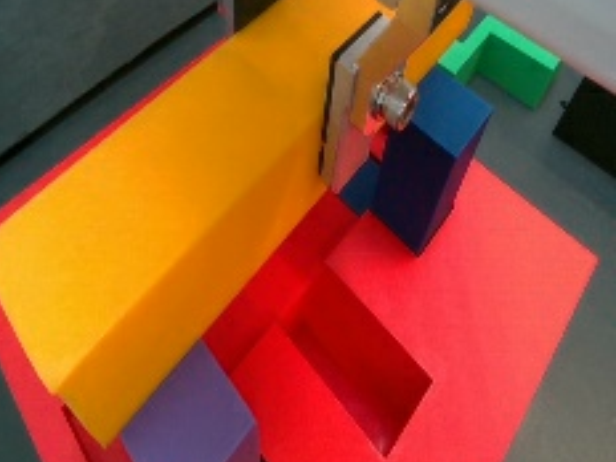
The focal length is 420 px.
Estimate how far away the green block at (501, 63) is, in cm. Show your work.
True span ≈ 6.9 cm
Edges: (464, 40), (545, 91)
Span in the image = √((545 - 464)² + (91 - 40)²) = 96 px
Distance = focal length · true span / span in the image = 420 · 6.9 / 96 = 30.2 cm
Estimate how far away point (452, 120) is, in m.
0.170
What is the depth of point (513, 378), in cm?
17.7
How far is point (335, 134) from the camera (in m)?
0.116
